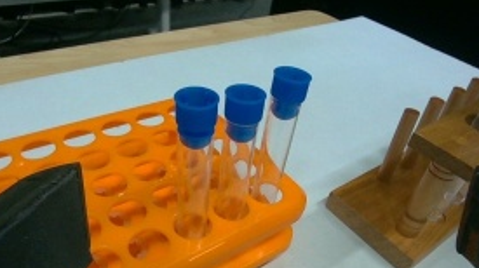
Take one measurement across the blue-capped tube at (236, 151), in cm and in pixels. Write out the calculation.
Physical size ≈ 1.3 cm
Opposite edges: (221, 150), (252, 153)
Size in the image = √((252 − 221)² + (153 − 150)²) = 31 px
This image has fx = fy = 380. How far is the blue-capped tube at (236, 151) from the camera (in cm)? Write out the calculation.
Depth = focal length × physical size ÷ size in the image = 380 × 1.3 ÷ 31 = 15.9 cm
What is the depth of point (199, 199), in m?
0.17
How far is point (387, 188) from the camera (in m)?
0.27
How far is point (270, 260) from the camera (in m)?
0.21
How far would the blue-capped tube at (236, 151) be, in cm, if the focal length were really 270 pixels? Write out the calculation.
Depth = focal length × physical size ÷ size in the image = 270 × 1.3 ÷ 31 = 11.3 cm
